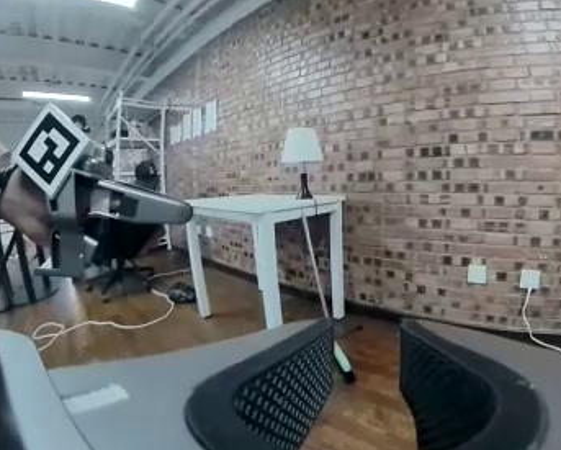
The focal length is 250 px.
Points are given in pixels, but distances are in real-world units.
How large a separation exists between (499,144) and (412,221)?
0.567 meters

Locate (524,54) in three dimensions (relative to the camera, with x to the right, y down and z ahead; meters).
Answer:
(1.001, -0.761, 0.581)

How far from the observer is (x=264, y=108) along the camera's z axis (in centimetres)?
179.1

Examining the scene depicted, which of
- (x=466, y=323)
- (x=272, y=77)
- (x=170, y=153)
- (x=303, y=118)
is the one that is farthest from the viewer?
(x=170, y=153)

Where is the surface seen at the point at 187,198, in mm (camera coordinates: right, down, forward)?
(-1048, -277, 2874)

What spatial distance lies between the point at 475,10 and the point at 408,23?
36.2cm

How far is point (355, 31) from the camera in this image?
117.1 cm

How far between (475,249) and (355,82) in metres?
1.114

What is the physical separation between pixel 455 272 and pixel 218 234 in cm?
205.9

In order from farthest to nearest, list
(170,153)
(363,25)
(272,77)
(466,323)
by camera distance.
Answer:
(170,153) > (272,77) > (363,25) > (466,323)

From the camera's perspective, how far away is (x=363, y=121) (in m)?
1.230

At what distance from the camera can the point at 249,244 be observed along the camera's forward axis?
2.136 metres

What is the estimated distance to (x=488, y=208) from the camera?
84.2cm

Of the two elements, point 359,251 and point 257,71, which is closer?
point 359,251

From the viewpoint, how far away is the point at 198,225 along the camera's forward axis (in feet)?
9.019

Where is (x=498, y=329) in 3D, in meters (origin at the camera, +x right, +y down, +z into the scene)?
(1.005, 0.557, 0.860)

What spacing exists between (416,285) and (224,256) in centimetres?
177.6

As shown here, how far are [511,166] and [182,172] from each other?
303.6 centimetres

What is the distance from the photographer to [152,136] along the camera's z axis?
3.504 meters

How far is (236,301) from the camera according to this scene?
1.867 metres

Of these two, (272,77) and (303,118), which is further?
(272,77)

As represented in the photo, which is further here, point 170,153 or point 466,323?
point 170,153

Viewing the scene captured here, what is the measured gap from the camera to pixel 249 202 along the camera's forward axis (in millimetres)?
1350
